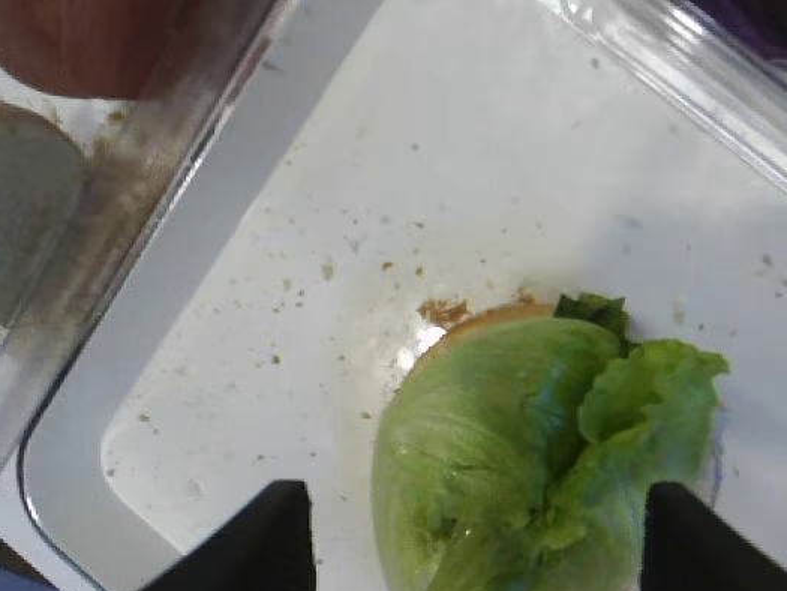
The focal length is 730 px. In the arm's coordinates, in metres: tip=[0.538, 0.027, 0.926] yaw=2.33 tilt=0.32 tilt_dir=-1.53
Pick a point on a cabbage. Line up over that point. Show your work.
Cabbage: at (526, 440)
Where the gripper would land: (532, 440)
Offset right in the picture ≈ -0.001 m
Offset up in the picture ≈ 0.000 m
Picture right, in the arm's axes = (cos(yaw), sin(yaw)) = (cos(2.33), sin(2.33)) = (-0.688, 0.725)
Picture up, in the arm's axes = (-sin(yaw), cos(yaw)) = (-0.725, -0.688)
Move = offset right × picture right + offset up × picture up = -0.001 × (-0.688, 0.725) + 0.000 × (-0.725, -0.688) = (0.001, -0.001) m
New position = tip + move = (0.538, 0.027) + (0.001, -0.001) = (0.539, 0.026) m
Length of the move = √(0.001² + (-0.001)²) = 0.001 m
Lined up to begin with (within 0.02 m)? 0.001 < 0.02, so yes
